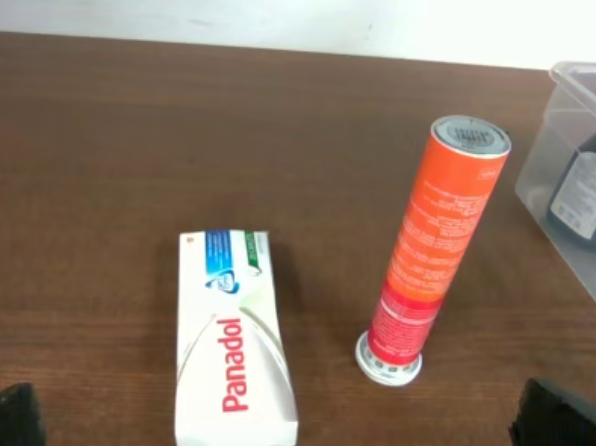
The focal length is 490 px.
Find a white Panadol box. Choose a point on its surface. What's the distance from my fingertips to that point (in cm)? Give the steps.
Where the fingertips would meet: pixel (279, 409), depth: about 9.5 cm
White Panadol box: pixel (233, 387), depth: about 21.1 cm
Ahead = object depth - fingertip depth = 21.1 - 9.5 = 11.6 cm
Right of the fingertips: about -2.1 cm
Down from the fingertips: about 3.2 cm
Distance = sqrt(ahead^2 + right^2 + down^2) = sqrt(11.6^2 + (-2.1)^2 + 3.2^2) = 12.2 cm
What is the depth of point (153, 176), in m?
0.366
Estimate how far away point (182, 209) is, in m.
0.340
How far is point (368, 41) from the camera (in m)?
0.563
